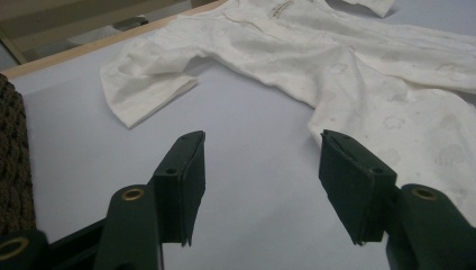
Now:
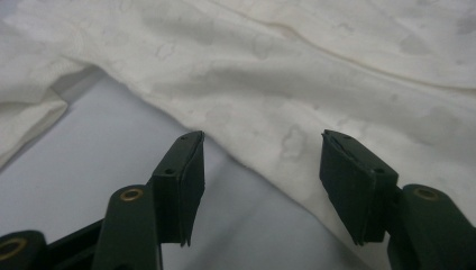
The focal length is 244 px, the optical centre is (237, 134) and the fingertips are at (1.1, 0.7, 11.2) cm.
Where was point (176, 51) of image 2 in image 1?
[255, 54]
